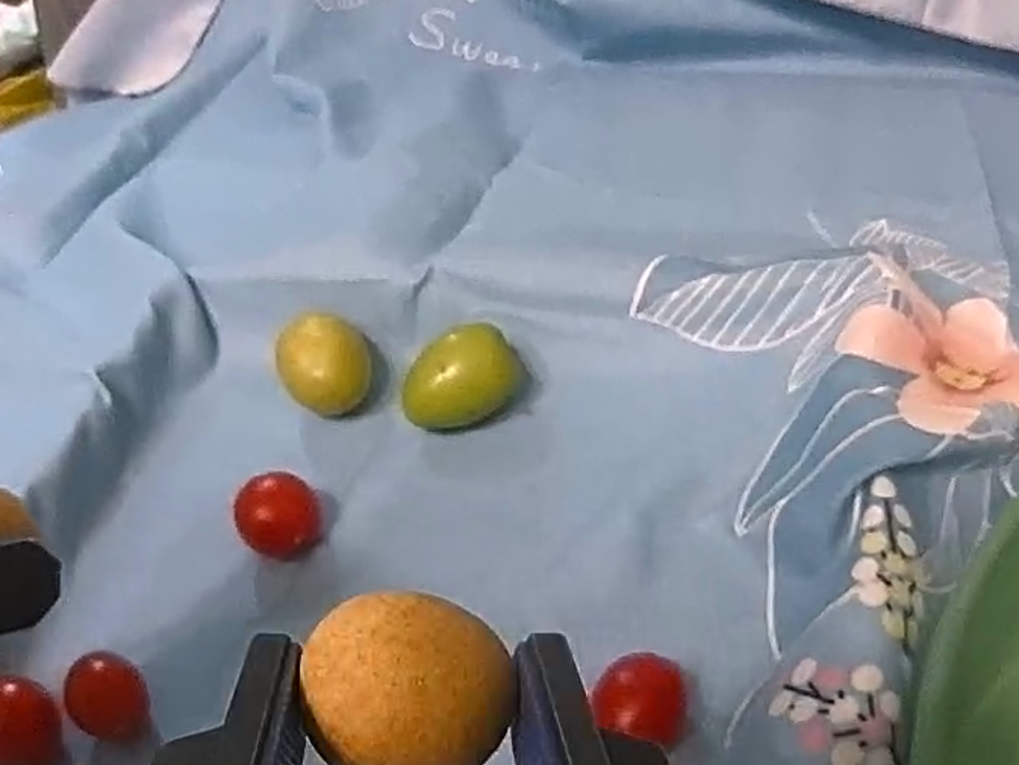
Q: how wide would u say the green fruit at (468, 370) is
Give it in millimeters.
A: 44
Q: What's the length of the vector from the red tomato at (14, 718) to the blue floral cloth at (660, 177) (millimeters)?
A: 362
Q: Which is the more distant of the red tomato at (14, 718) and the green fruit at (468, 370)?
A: green fruit
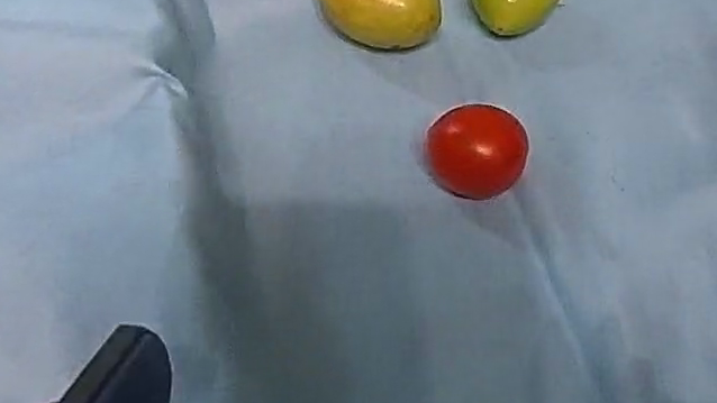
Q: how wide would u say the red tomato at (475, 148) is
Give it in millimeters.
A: 30
